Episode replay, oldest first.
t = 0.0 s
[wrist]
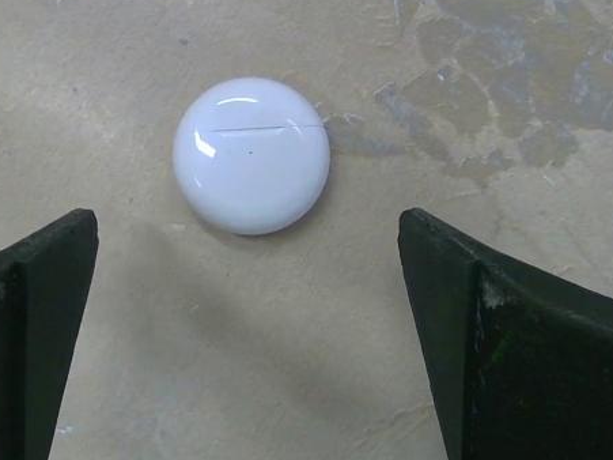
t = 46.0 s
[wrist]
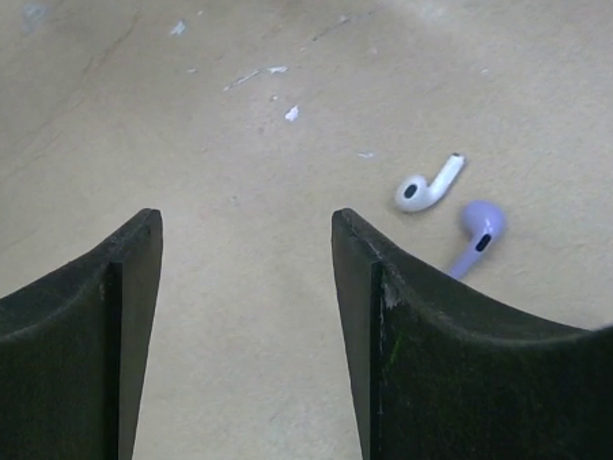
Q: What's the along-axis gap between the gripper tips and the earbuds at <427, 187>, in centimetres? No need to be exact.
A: 5 cm
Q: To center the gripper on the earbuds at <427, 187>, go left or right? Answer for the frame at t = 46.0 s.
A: right
